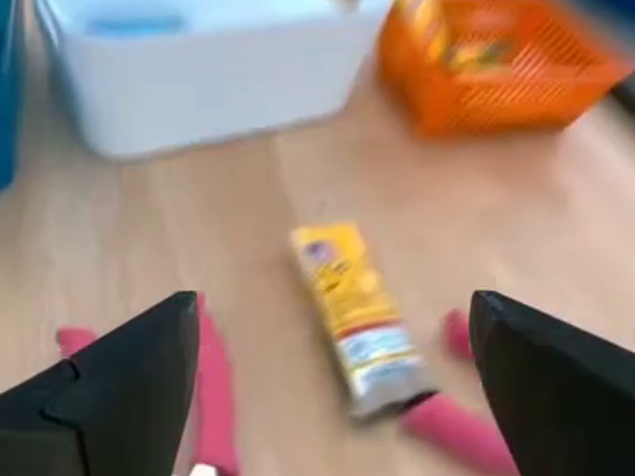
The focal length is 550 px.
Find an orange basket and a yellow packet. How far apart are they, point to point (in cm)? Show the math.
Orange basket: pixel (533, 102), depth ≈ 36.7 cm
Yellow packet: pixel (382, 366), depth ≈ 23.1 cm
Gap in the image plane ≈ 18.8 cm
Depth gap = 36.7 - 23.1 = 13.6 cm
Total distance = √(gap in the image plane² + depth gap²) = √(18.8² + 13.6²) = 23.2 cm
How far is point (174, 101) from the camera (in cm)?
28.8
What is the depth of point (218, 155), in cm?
32.8
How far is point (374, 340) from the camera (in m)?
0.237
